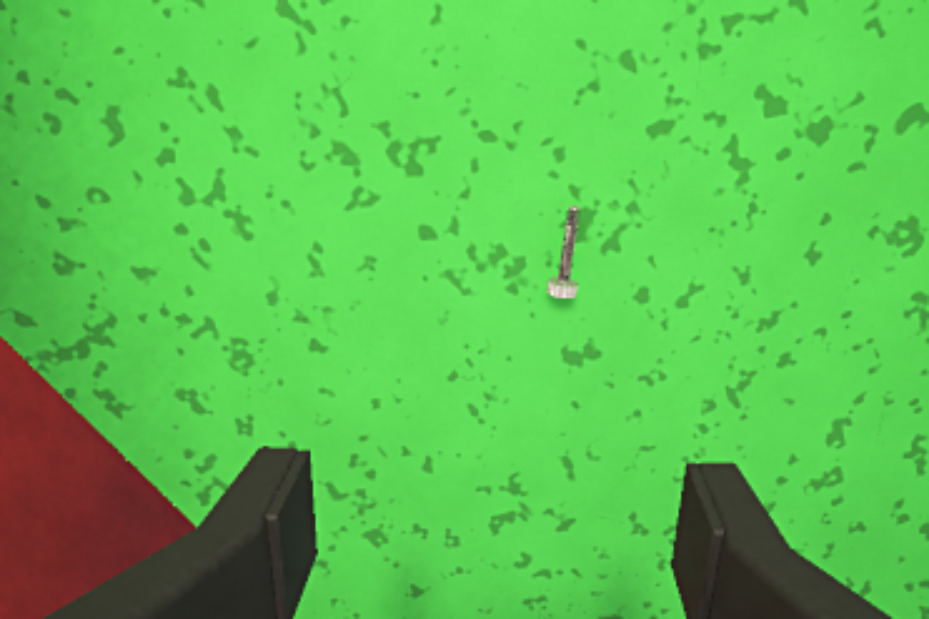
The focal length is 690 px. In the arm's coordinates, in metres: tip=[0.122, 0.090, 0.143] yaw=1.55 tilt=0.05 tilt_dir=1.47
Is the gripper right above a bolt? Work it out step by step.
Bolt: at (564, 269)
Spot straight below the gripper: (487, 244)
Gap right in the picture ≈ 0.029 m
Gap up in the picture ≈ -0.007 m
Picture right, in the arm's axes = (cos(yaw), sin(yaw)) = (cos(1.55), sin(1.55)) = (0.021, 1.000)
Picture up, in the arm's axes = (-sin(yaw), cos(yaw)) = (-1.000, 0.021)
Move = gap right * picture right + gap up * picture up = 0.029 * (0.021, 1.000) + (-0.007) * (-1.000, 0.021) = (0.008, 0.029) m
Goal = tip + move = (0.122, 0.090) + (0.008, 0.029) = (0.130, 0.119) m
Distance to move = sqrt(0.008^2 + 0.029^2) = 0.030 m
Lined up (within 0.02 m)? 0.030 >= 0.02, so no
